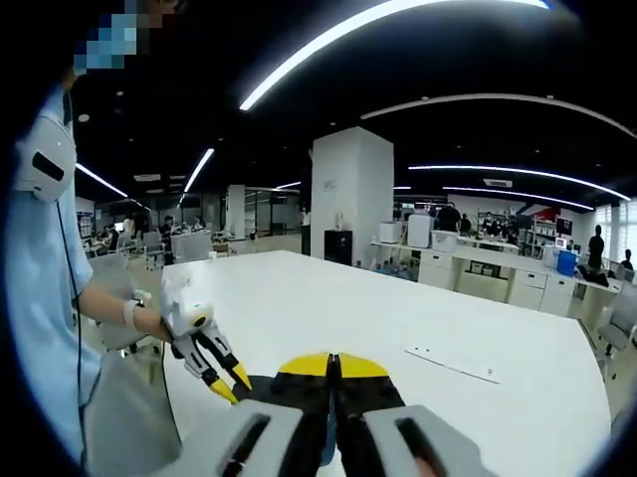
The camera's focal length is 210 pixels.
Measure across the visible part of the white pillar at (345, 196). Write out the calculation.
True span ≈ 135.4 cm
Endpoints: (311, 195), (392, 198)
Span in the image = √((392 - 311)² + (198 - 195)²) = 81 px
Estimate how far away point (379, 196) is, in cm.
319.2
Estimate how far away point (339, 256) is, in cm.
291.3
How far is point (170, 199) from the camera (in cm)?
482.6
